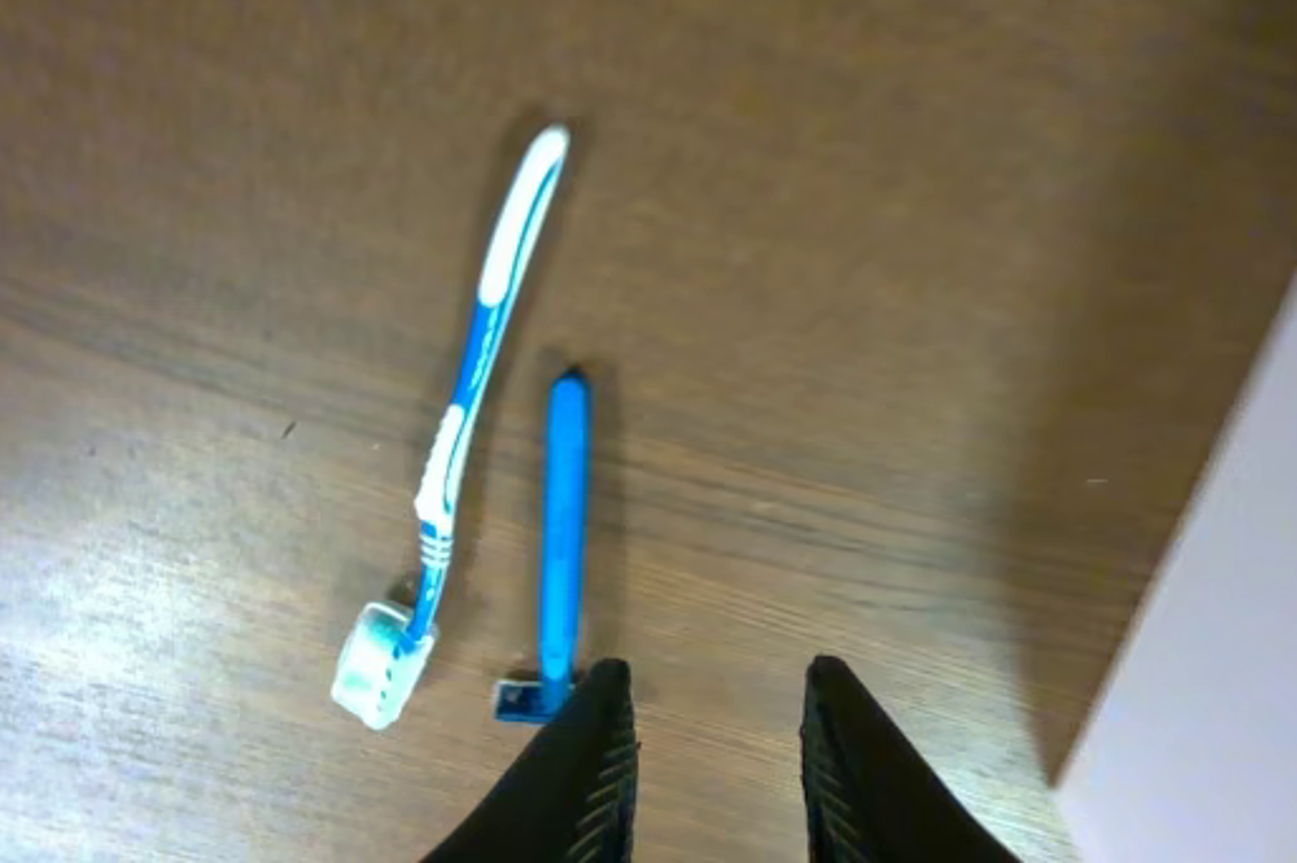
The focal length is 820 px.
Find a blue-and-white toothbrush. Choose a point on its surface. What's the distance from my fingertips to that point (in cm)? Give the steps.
Where the fingertips would meet: at (718, 700), depth: about 9.5 cm
Blue-and-white toothbrush: at (397, 634), depth: about 24.6 cm
Ahead = object depth - fingertip depth = 24.6 - 9.5 = 15.1 cm
Right of the fingertips: about -9.8 cm
Down from the fingertips: about 3.4 cm
Distance = sqrt(ahead^2 + right^2 + down^2) = sqrt(15.1^2 + (-9.8)^2 + 3.4^2) = 18.3 cm
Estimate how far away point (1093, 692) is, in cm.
26.2
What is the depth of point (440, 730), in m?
0.272
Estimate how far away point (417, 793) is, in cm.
27.9
